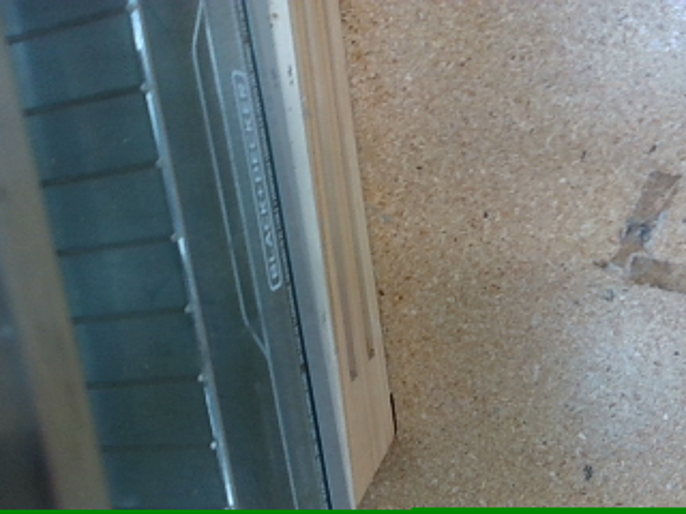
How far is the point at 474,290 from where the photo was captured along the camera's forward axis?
11.02 inches

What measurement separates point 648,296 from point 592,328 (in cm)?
2.5

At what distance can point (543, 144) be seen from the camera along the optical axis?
0.262 metres

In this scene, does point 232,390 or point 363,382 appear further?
point 363,382

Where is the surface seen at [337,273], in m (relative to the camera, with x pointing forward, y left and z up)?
(0.243, 0.006, -0.006)

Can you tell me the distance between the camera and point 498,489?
0.958 feet

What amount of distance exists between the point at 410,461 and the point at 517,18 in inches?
7.72

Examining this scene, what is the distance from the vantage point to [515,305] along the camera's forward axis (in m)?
0.276

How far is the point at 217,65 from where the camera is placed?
201mm

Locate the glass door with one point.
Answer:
(129, 258)

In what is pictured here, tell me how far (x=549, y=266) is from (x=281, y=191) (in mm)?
119

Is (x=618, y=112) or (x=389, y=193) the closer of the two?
(x=618, y=112)

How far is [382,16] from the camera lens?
0.271 meters

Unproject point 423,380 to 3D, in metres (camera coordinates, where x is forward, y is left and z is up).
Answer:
(0.293, -0.031, -0.056)

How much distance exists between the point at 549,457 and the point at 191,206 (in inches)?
7.34

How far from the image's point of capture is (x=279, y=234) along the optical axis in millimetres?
216

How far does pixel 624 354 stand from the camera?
26.7cm

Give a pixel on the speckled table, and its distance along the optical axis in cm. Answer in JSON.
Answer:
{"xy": [537, 215], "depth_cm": 26.8}

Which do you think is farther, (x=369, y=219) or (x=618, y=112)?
(x=369, y=219)
